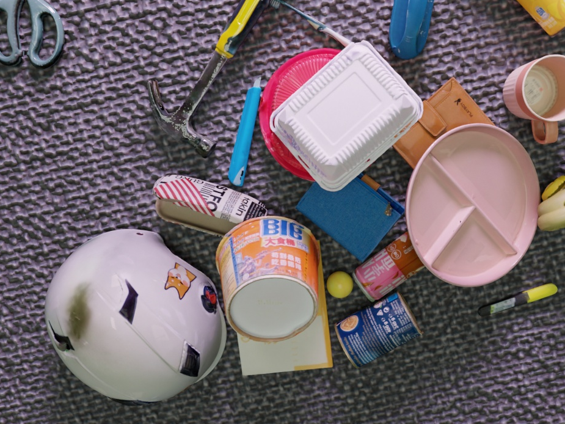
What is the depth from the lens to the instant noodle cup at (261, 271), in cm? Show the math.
Opposite edges: (268, 216), (268, 341)
Actual size across the view ≈ 17.1 cm
Size in the image = 341 - 216 = 125 px
Focal length ≈ 560 px
Depth = focal length · actual size / size in the image = 560 · 17.1 / 125 = 76.6 cm
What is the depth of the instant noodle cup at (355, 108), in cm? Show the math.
Opposite edges: (297, 160), (396, 72)
Actual size across the view ≈ 16.9 cm
Size in the image = √((396 - 297)² + (160 - 72)²) = 132 px
Depth = focal length · actual size / size in the image = 560 · 16.9 / 132 = 71.7 cm
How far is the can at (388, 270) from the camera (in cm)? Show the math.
Opposite edges: (359, 287), (414, 248)
Actual size across the view ≈ 9.9 cm
Size in the image = √((414 - 359)² + (287 - 248)²) = 67 px
Depth = focal length · actual size / size in the image = 560 · 9.9 / 67 = 82.7 cm
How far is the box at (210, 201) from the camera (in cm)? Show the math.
Opposite edges: (154, 184), (265, 215)
Actual size across the view ≈ 16.9 cm
Size in the image = √((265 - 154)² + (215 - 184)²) = 115 px
Depth = focal length · actual size / size in the image = 560 · 16.9 / 115 = 82.3 cm
